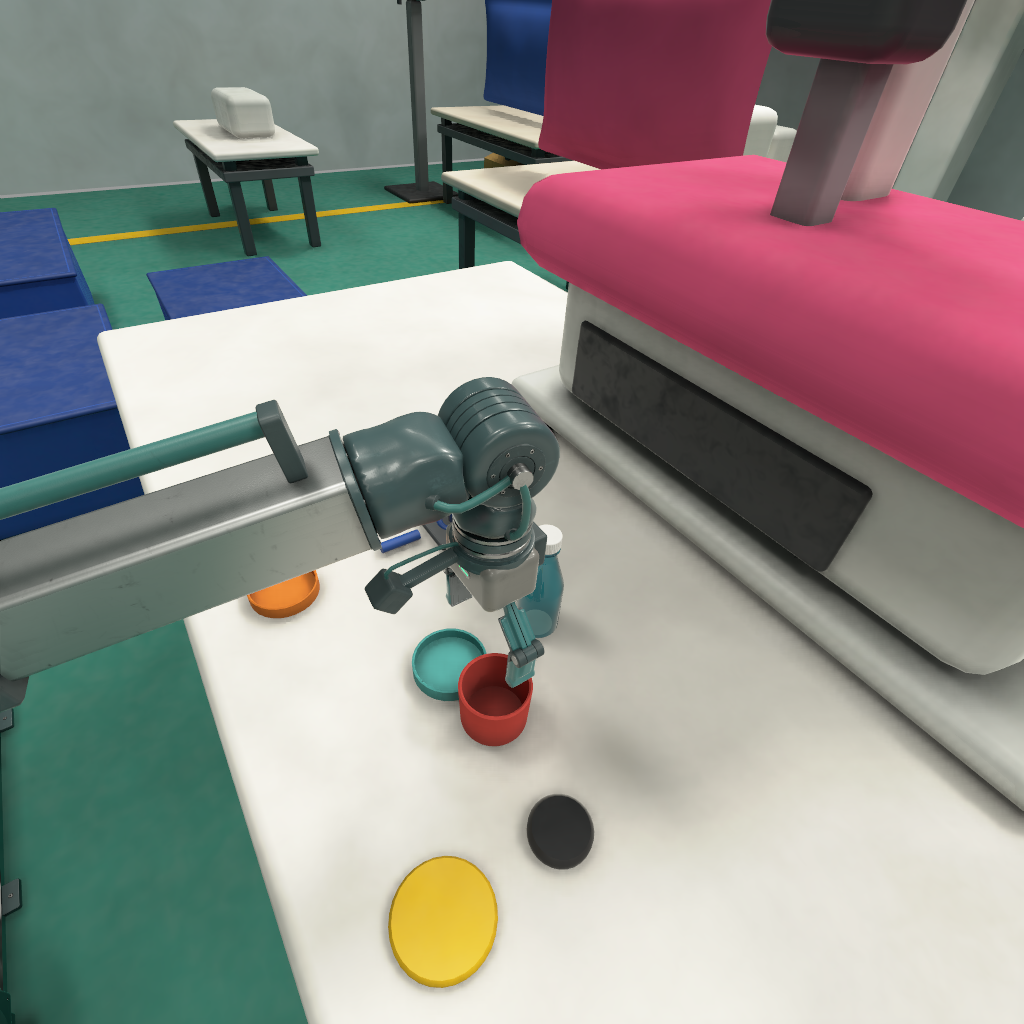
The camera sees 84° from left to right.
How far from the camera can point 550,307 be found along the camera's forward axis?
1534 millimetres

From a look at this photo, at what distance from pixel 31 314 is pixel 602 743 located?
273.8 centimetres

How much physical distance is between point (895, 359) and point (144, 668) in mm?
1772

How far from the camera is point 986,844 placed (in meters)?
0.58

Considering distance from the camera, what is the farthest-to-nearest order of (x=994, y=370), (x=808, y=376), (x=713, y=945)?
(x=808, y=376) → (x=713, y=945) → (x=994, y=370)

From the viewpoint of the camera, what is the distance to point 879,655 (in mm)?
683

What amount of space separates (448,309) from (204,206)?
443.5 centimetres

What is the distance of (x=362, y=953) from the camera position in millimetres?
485

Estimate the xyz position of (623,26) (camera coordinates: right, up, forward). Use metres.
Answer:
(0.425, 1.850, 2.174)

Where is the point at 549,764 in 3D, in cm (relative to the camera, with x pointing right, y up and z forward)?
(4.0, -27.1, 61.3)

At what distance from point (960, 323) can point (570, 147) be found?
108.76 inches

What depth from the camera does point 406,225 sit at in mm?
4583

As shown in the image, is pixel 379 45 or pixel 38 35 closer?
pixel 38 35

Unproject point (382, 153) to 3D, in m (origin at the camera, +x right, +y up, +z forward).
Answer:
(-1.368, 3.788, 6.028)

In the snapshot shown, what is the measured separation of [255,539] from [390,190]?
5825 millimetres

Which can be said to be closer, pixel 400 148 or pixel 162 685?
pixel 162 685

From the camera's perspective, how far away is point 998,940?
51.5 centimetres

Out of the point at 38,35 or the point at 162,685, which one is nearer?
the point at 162,685

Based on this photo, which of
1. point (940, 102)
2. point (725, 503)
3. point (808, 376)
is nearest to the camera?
point (808, 376)

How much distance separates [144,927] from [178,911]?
0.06 m

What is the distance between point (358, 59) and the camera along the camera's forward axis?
5436 millimetres

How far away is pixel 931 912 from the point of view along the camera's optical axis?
1.736 feet

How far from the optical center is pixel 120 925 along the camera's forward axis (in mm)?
1119
